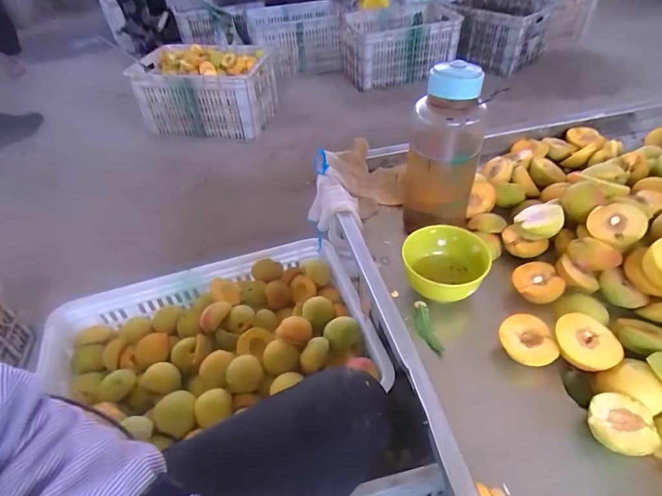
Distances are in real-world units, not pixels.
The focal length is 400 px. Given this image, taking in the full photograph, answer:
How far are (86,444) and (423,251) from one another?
1.447ft

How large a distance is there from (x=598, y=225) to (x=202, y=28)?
212.2 cm

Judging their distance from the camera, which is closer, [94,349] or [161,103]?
[94,349]

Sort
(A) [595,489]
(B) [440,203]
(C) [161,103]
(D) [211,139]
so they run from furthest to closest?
1. (D) [211,139]
2. (C) [161,103]
3. (B) [440,203]
4. (A) [595,489]

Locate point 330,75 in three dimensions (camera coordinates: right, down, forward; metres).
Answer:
(-0.002, -1.001, 2.318)

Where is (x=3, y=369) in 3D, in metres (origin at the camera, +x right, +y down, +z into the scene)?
(-0.205, 0.076, 0.250)

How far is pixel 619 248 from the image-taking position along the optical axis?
0.493 m

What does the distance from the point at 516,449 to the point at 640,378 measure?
5.94 inches

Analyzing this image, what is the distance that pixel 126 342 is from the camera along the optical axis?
713 mm

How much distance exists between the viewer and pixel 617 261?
1.630 ft

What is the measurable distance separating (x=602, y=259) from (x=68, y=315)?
0.844 m

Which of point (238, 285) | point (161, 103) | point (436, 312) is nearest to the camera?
point (436, 312)

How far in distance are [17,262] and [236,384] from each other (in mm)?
1421

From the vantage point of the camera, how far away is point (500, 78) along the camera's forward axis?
6.578 feet

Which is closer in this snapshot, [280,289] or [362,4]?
[280,289]

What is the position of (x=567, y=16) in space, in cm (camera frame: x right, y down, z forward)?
(120.2, -117.9, 203.1)

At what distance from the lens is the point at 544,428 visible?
42.7cm

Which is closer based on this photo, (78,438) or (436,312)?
(78,438)

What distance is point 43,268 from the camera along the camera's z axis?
1605 mm

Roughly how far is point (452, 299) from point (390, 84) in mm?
1749

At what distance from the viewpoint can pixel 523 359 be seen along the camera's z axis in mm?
459

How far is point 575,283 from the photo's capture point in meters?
0.511

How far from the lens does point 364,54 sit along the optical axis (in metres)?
1.821
